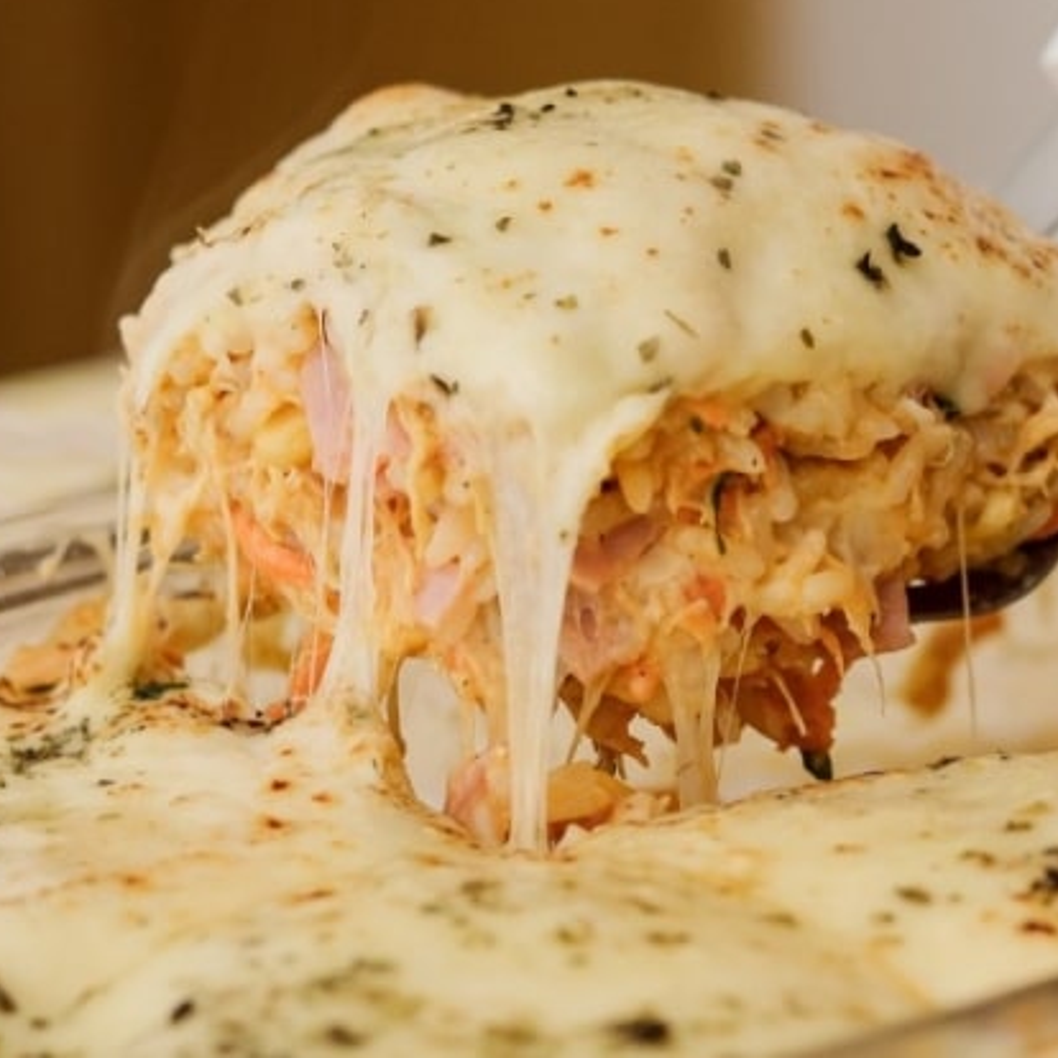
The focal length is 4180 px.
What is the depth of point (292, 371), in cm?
41.6
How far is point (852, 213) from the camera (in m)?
0.415
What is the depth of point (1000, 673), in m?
0.522
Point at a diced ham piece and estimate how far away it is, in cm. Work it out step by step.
Position in the image: (328, 412)
Endpoints: (320, 341), (338, 481)
Span in pixels = √((338 - 320)² + (481 - 341)²) = 141 px
Actual span ≈ 1.4 cm
Depth = focal length × actual span / span in pixels = 4180 × 1.4 / 141 = 41.5 cm
